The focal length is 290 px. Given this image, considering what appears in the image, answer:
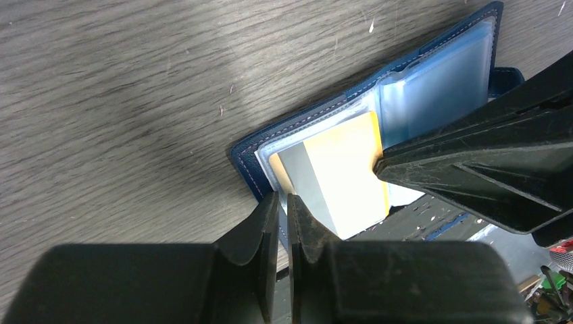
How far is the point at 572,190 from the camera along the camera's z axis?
0.412ft

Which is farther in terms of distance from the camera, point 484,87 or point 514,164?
point 484,87

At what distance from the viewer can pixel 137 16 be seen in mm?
91

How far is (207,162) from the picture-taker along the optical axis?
0.127 meters

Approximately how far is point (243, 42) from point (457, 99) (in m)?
0.119

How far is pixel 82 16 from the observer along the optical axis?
0.278ft

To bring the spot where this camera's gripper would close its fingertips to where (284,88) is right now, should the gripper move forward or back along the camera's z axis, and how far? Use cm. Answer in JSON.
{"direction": "back", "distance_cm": 2.3}

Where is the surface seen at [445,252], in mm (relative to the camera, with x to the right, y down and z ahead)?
(18, 10, 34)

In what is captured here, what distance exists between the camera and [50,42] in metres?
0.084

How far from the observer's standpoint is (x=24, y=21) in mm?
80

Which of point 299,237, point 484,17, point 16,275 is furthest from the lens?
point 484,17

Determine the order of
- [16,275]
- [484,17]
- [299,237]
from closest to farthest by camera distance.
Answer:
1. [299,237]
2. [16,275]
3. [484,17]

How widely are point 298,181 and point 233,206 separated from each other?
0.035 m

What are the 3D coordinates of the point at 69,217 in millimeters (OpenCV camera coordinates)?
(-83, 21, 111)

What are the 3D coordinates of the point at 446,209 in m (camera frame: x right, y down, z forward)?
(0.141, 0.041, 0.256)

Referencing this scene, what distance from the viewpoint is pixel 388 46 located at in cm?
14.1

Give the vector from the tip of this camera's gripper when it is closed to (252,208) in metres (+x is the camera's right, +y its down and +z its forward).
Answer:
(-0.014, 0.005, 0.002)

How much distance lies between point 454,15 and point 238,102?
0.123 meters

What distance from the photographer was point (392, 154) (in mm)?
148

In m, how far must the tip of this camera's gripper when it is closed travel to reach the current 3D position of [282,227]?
0.022

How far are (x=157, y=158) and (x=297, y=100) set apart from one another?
2.54 inches

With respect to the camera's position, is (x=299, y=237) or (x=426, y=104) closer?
(x=299, y=237)

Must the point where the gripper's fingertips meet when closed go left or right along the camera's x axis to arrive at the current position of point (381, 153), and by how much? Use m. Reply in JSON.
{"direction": "right", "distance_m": 0.054}

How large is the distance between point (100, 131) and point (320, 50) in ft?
0.301

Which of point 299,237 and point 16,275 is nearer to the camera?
point 299,237

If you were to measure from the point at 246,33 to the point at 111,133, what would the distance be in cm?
6.1

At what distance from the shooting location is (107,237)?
12.2cm
